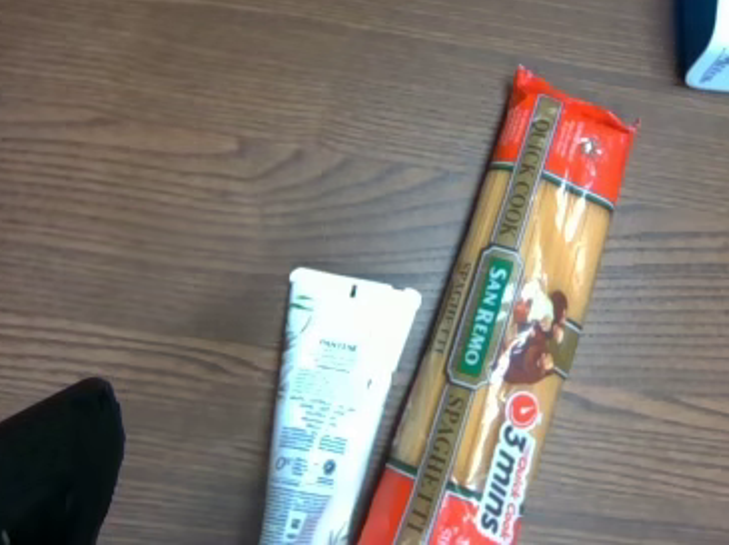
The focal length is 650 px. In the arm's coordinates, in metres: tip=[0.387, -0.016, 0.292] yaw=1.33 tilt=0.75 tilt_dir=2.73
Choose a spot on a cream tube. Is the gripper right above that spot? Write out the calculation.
Cream tube: at (350, 318)
Spot straight below the gripper: (369, 383)
Offset right in the image ≈ -0.013 m
Offset up in the image ≈ 0.035 m
Image right, in the arm's axes = (cos(yaw), sin(yaw)) = (cos(1.33), sin(1.33)) = (0.238, 0.971)
Image up, in the arm's axes = (-sin(yaw), cos(yaw)) = (-0.971, 0.238)
Move = offset right * image right + offset up * image up = -0.013 * (0.238, 0.971) + 0.035 * (-0.971, 0.238) = (-0.037, -0.004) m
New position = tip + move = (0.387, -0.016) + (-0.037, -0.004) = (0.350, -0.020) m
Distance to move = sqrt((-0.037)^2 + (-0.004)^2) = 0.037 m
Lined up (within 0.02 m)? 0.037 >= 0.02, so no
